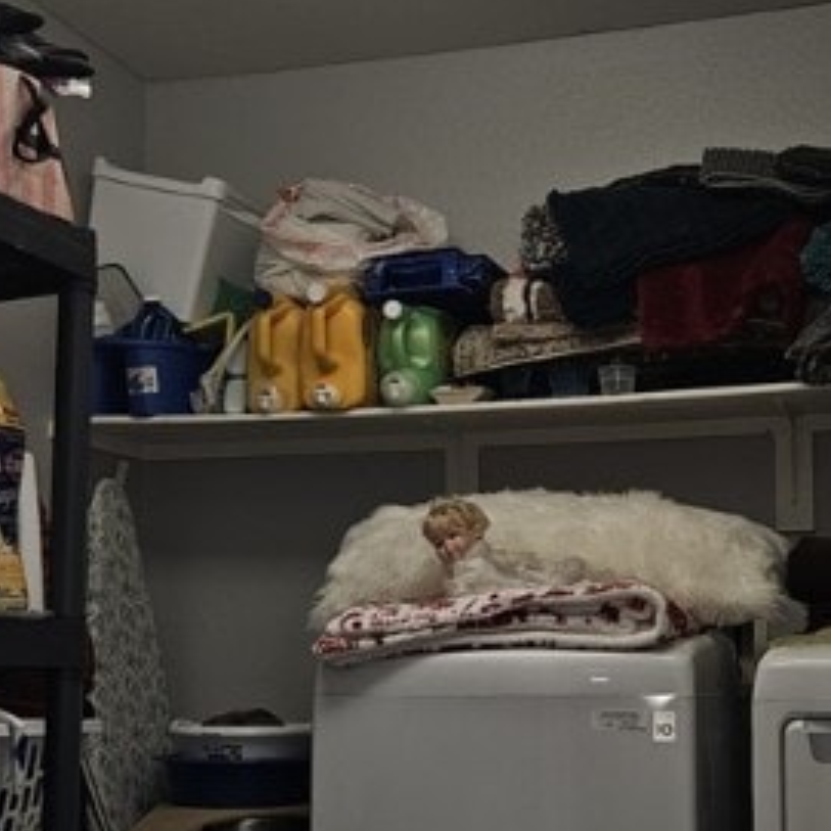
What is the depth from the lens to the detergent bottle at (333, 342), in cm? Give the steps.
Edge pixels: (335, 291), (340, 413)
Physical span parallel to the image plane ≈ 25.6 cm
Span in pixels = √((340 - 335)² + (413 - 291)²) = 122 px
Focal length ≈ 1530 px
Depth = focal length · physical span / span in pixels = 1530 · 25.6 / 122 = 321.0 cm
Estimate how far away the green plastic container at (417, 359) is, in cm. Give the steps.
Edge pixels: (398, 300), (398, 407)
Physical span parallel to the image plane ≈ 22.5 cm
Span in pixels = 407 - 300 = 107 px
Depth = focal length · physical span / span in pixels = 1530 · 22.5 / 107 = 321.7 cm
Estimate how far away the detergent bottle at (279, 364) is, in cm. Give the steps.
Edge pixels: (276, 299), (273, 415)
Physical span parallel to the image plane ≈ 24.6 cm
Span in pixels = √((276 - 273)² + (415 - 299)²) = 116 px
Depth = focal length · physical span / span in pixels = 1530 · 24.6 / 116 = 324.5 cm
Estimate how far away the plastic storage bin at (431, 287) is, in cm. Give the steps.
Edge pixels: (363, 272), (495, 289)
Physical span parallel to the image plane ≈ 28.1 cm
Span in pixels = √((495 - 363)² + (289 - 272)²) = 133 px
Depth = focal length · physical span / span in pixels = 1530 · 28.1 / 133 = 323.3 cm
